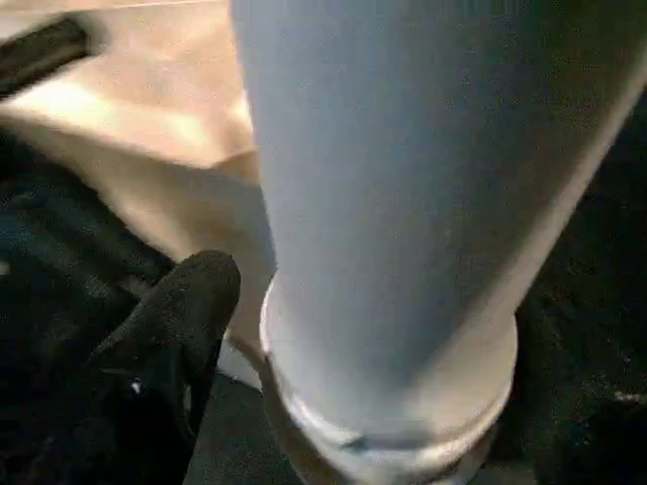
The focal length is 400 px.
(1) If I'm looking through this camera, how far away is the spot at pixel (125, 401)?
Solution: 2.6 in
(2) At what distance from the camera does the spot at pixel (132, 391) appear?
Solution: 2.6 in
